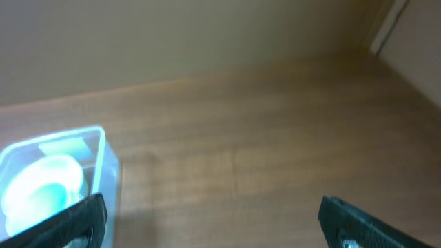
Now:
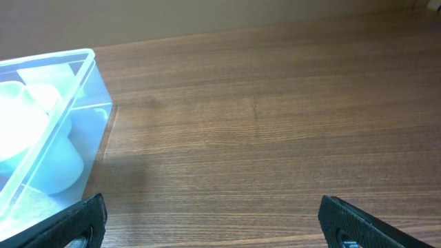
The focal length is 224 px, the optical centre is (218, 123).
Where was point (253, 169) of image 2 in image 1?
[235, 218]
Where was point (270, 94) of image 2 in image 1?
[245, 147]
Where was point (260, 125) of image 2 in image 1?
[238, 178]
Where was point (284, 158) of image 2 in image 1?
[256, 208]
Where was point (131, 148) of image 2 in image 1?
[141, 204]
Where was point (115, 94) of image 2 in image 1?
[118, 149]
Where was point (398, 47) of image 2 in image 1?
[343, 95]
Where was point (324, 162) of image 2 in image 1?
[284, 210]
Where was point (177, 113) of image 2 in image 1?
[173, 168]
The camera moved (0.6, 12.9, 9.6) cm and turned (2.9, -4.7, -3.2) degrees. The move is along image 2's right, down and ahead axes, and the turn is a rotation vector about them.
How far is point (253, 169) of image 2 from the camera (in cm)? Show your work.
In image 1: (235, 218)
Lens distortion: small
With the camera's turn undone = (235, 218) rotated by (-2.9, 4.7, 3.2) degrees = (248, 234)
Shift in y = 234 - 169 = 65 px
Pixels from centre = 234 - 123 = 111 px
Depth = (focal length * move down - pixels from centre * move ahead) / shift = (224 * 12.9 - 111 * 9.6) / 65 = (2889.6 - 1065.6) / 65 = 1824 / 65 = 28.1 cm
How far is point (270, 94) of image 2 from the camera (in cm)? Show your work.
In image 1: (245, 147)
Lens distortion: small
With the camera's turn undone = (245, 147) rotated by (-2.9, 4.7, 3.2) degrees = (262, 161)
Shift in y = 161 - 94 = 67 px
Pixels from centre = 161 - 123 = 38 px
Depth = (focal length * move down - pixels from centre * move ahead) / shift = (224 * 12.9 - 38 * 9.6) / 67 = (2889.6 - 364.8) / 67 = 2524.8 / 67 = 37.7 cm
